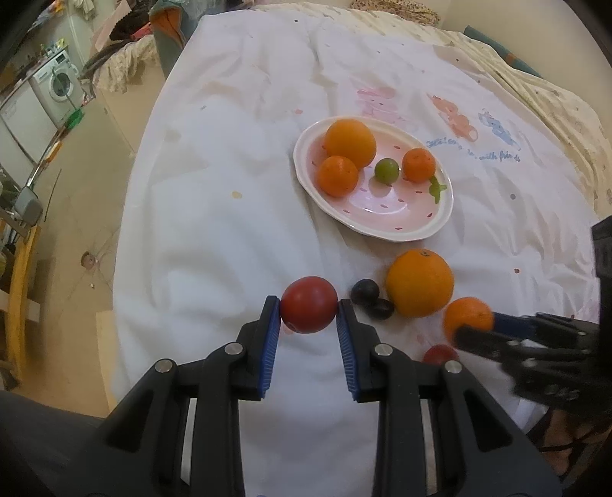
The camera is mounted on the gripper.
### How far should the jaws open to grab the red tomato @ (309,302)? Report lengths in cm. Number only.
2.8

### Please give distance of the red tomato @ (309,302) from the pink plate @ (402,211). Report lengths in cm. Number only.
19.5

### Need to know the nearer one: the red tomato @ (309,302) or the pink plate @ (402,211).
red tomato

